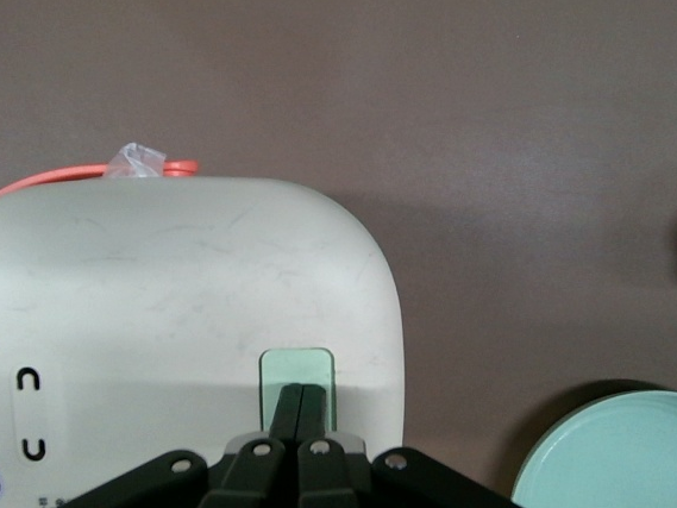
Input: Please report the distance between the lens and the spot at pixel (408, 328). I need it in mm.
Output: 345 millimeters
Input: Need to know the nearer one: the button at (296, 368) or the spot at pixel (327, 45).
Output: the button at (296, 368)
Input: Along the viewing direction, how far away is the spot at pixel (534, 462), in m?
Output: 0.336 meters
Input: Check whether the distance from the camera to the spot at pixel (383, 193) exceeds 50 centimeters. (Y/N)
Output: N
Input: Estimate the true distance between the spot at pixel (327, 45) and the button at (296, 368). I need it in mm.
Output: 249 millimeters
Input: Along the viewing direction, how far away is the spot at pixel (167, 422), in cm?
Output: 16.1 centimeters
